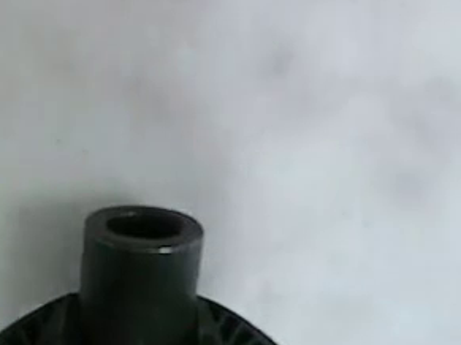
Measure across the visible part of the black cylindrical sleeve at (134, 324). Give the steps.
Actual size ≈ 1.9 cm
Edges: (79, 321), (196, 329)
Size in the image = √((196 − 79)² + (329 − 321)²) = 117 px
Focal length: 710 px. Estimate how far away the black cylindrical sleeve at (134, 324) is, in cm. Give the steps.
Distance = focal length × actual size / size in the image = 710 × 1.9 / 117 = 11.5 cm
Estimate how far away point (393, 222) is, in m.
0.128
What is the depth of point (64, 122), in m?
0.122
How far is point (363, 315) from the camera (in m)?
0.133
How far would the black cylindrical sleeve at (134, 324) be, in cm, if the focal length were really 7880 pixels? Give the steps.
Distance = focal length × actual size / size in the image = 7880 × 1.9 / 117 = 128.0 cm
